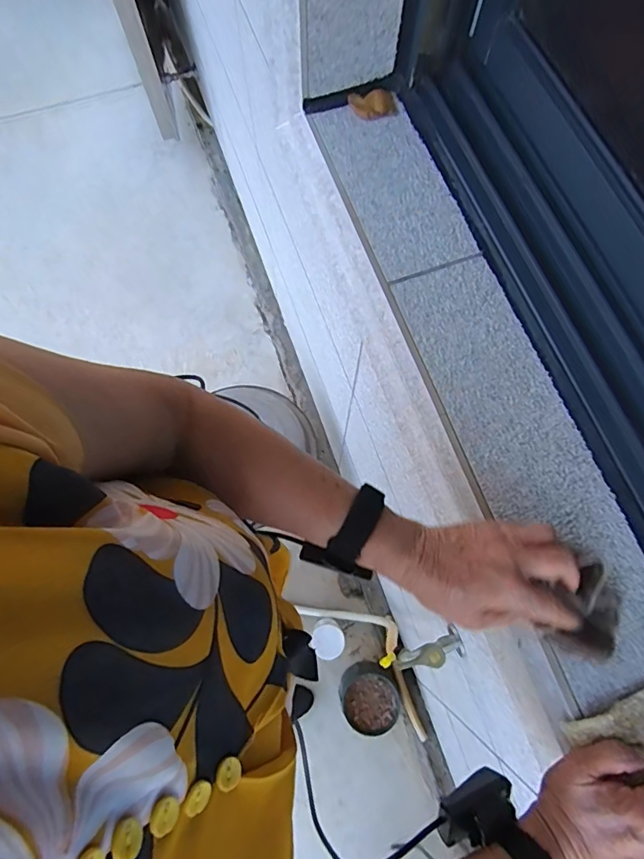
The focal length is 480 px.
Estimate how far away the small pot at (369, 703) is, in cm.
123.5
